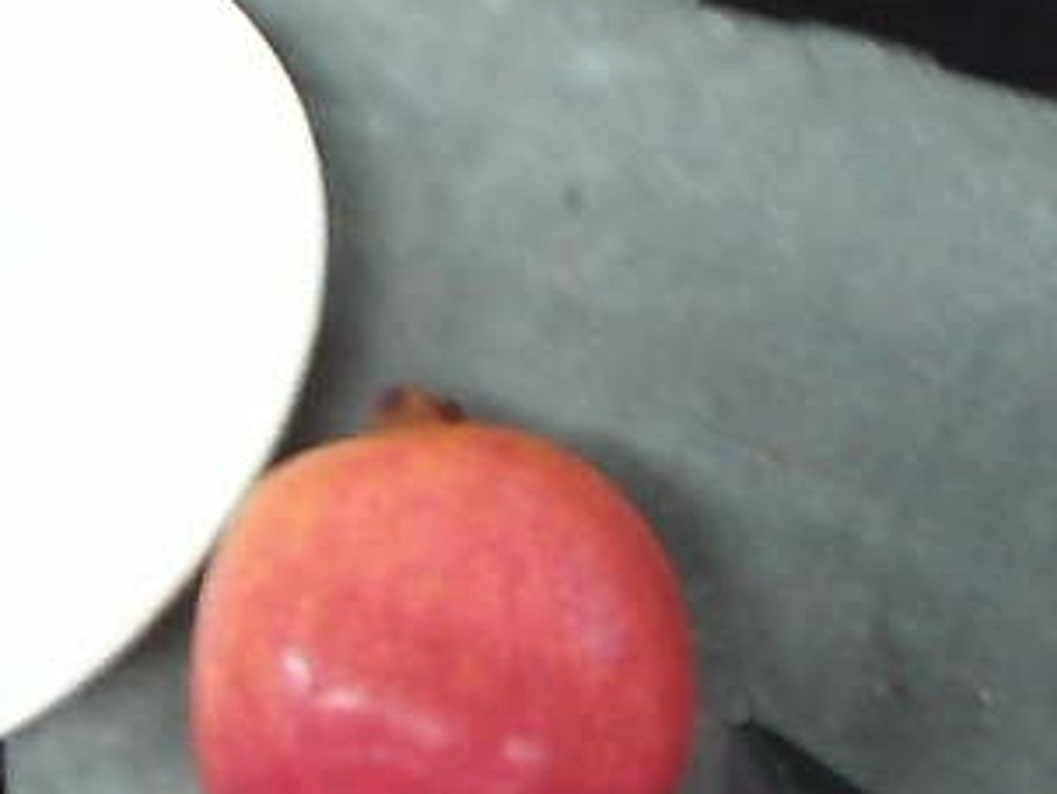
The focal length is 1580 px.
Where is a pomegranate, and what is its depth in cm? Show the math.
Location: (442, 669)
Opposite edges: (200, 603), (682, 773)
Size in pixels = √((682 − 200)² + (773 − 603)²) = 511 px
Actual size ≈ 7.3 cm
Distance from the camera = focal length × actual size / size in pixels = 1580 × 7.3 / 511 = 22.6 cm
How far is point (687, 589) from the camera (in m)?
0.280
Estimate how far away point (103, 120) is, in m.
0.349
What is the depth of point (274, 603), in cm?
22.1
